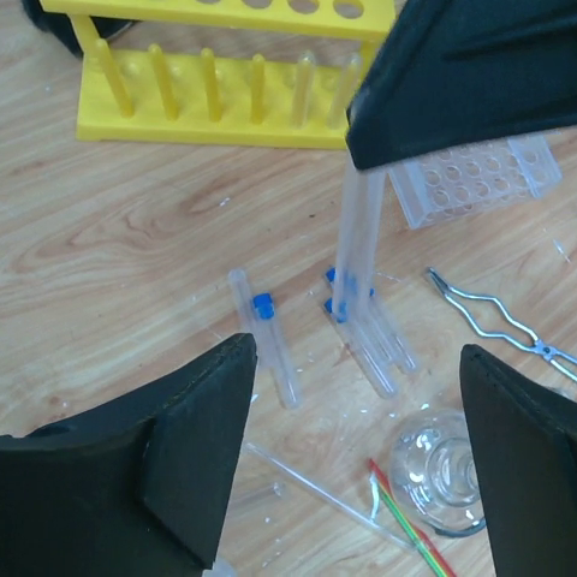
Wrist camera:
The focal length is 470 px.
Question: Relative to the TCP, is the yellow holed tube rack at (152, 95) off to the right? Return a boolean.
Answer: False

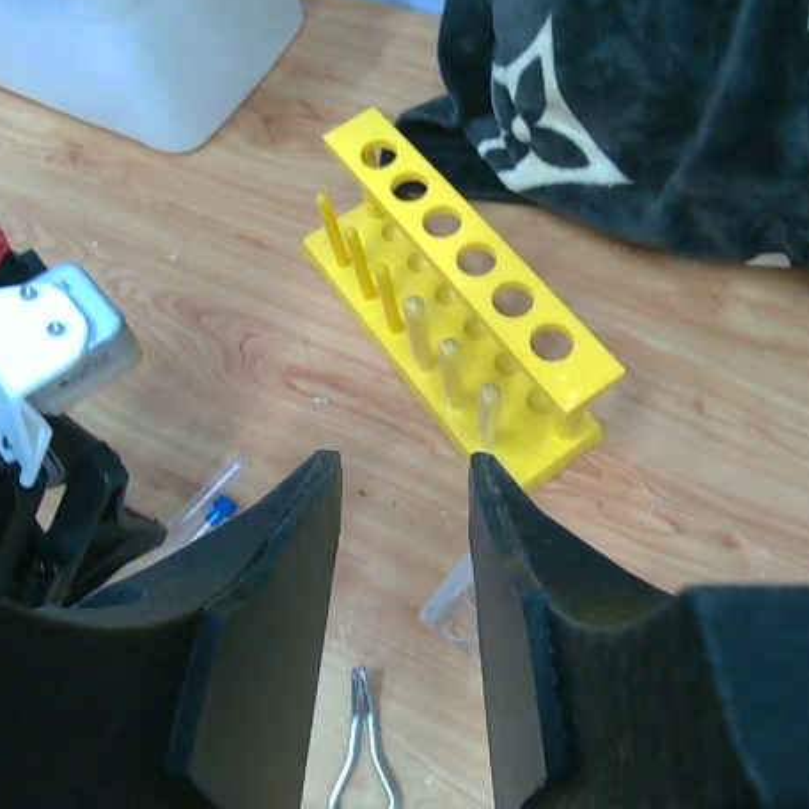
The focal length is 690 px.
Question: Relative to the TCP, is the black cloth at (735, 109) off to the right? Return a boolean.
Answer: True

